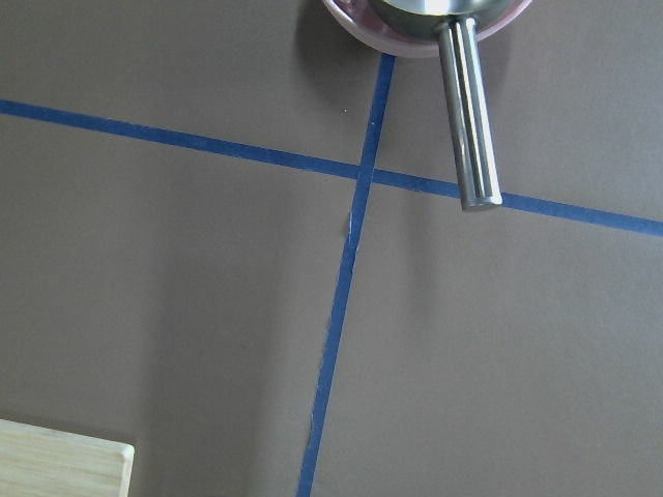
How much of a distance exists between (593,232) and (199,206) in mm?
282

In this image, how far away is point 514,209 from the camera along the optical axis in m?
0.341

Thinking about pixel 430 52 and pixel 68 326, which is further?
pixel 68 326

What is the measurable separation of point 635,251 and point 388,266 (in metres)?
0.175

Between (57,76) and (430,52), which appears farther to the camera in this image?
(57,76)

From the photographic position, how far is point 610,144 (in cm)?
33.8

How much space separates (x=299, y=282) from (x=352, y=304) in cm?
4.1

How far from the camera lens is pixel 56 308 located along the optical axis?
349mm

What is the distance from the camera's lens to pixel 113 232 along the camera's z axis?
34.7cm

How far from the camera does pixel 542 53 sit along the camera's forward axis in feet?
1.106

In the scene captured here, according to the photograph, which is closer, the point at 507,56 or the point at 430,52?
the point at 430,52

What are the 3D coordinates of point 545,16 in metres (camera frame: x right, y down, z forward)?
(0.150, -0.163, 0.336)

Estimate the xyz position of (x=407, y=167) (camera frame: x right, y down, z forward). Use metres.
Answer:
(0.053, -0.057, 0.341)

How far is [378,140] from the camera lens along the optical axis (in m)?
0.341

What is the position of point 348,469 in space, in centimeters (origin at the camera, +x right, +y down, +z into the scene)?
(1.1, 16.2, 34.8)

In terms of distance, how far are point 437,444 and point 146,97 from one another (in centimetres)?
32.6

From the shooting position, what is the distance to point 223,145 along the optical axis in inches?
13.50

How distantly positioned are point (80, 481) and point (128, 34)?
322 mm

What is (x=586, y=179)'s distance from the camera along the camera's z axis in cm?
33.9

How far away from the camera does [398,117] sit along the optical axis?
0.340 m
